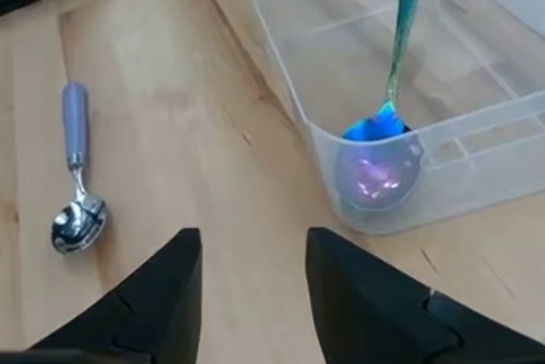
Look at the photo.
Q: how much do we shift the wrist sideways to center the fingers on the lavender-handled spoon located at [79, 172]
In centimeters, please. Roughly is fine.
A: Probably 10 cm to the left.
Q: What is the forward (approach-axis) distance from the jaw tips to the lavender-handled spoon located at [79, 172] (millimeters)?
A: Close to 208 mm.
